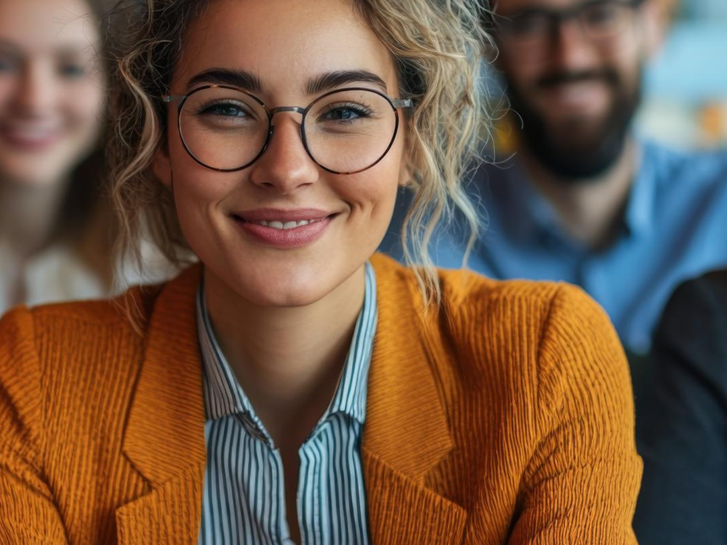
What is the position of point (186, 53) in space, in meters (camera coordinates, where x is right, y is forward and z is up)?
(-0.21, 1.51, 0.27)

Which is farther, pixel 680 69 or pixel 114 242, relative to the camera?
pixel 680 69

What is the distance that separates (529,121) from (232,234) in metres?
1.62

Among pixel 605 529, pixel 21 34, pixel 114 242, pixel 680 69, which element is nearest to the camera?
pixel 605 529

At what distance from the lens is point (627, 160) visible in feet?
10.1

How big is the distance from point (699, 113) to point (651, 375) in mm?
5977

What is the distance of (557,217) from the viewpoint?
9.93ft

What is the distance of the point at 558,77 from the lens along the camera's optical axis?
2.92 m

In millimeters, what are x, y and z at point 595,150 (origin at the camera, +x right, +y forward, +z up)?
(543, 2953, 287)

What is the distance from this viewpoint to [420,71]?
5.05 ft

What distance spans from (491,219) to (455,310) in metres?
1.36

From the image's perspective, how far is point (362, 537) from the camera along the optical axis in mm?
1544

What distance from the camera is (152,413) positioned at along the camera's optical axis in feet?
5.13

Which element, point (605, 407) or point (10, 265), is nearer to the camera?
point (605, 407)

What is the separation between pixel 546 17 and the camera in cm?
291

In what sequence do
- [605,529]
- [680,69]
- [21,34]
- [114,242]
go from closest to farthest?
[605,529] < [114,242] < [21,34] < [680,69]

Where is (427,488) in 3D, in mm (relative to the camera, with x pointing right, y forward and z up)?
(75, 1508, -256)

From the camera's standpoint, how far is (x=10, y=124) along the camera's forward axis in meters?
2.88

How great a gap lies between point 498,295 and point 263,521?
41cm

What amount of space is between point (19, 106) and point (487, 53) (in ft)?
3.68

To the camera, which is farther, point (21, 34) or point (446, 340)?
point (21, 34)

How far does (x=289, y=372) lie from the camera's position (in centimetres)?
162

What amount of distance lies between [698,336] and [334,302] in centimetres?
55
